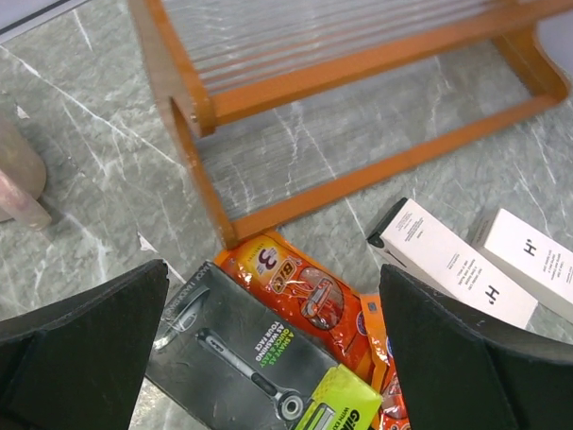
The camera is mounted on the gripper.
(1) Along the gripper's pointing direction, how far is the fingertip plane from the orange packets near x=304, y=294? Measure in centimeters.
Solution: 8.7
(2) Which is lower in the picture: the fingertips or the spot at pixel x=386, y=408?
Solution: the spot at pixel x=386, y=408
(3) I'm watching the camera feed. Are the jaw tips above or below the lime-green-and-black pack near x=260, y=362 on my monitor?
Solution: above
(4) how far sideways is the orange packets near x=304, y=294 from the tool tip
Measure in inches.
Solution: 0.8 right
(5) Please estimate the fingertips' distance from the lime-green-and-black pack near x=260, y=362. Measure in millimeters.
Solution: 164
